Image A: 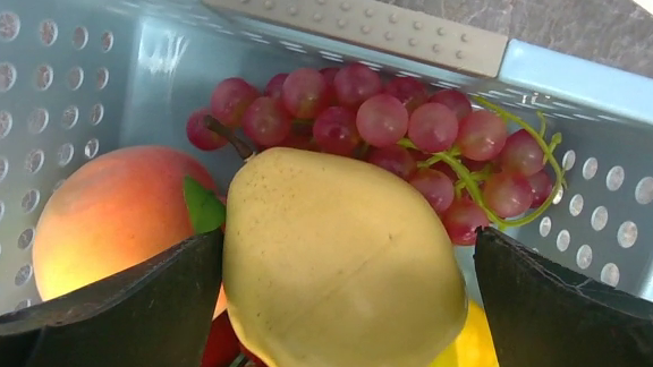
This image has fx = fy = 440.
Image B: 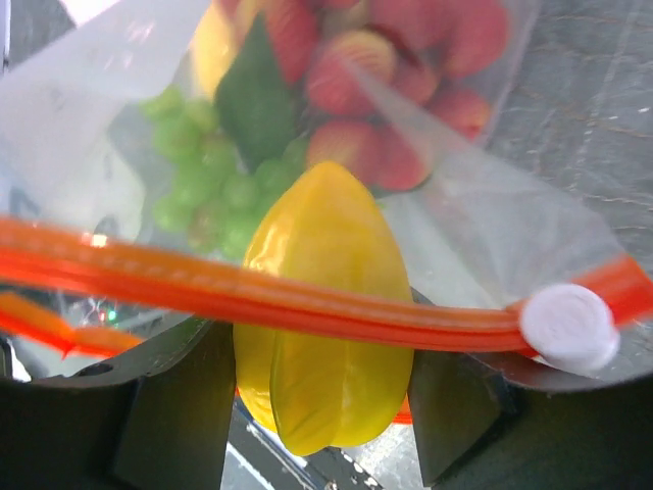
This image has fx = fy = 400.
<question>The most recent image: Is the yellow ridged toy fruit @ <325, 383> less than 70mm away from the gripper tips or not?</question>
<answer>yes</answer>
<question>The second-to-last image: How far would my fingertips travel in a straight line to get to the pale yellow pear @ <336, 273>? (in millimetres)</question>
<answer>about 34mm</answer>
